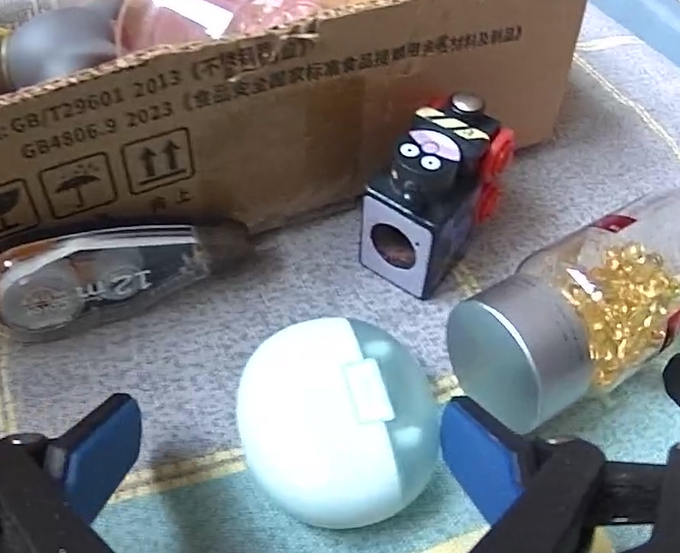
Checking: how far is the black toy block at (435, 195) from the point at (507, 478)? Reply in plain English. About 9.7 centimetres apart.
How much more depth does the point at (95, 35) have than the point at (297, 523)? Reply in plain English. 4.4 centimetres, approximately.
Depth reading at the correction tape at (105, 282)? Reply in plain English. The camera is 17.7 centimetres from the correction tape at (105, 282).
What's the depth to the pale green egg-shaped case at (329, 419)? Reply in plain English. Roughly 14.3 centimetres from the viewpoint.
Give the depth of the point at (15, 494) relative to the camera. Reply in plain English. Somewhere near 7.7 centimetres.
Would you say the black toy block at (435, 195) lies more than 10 centimetres from where the camera is? Reply YES or NO. YES
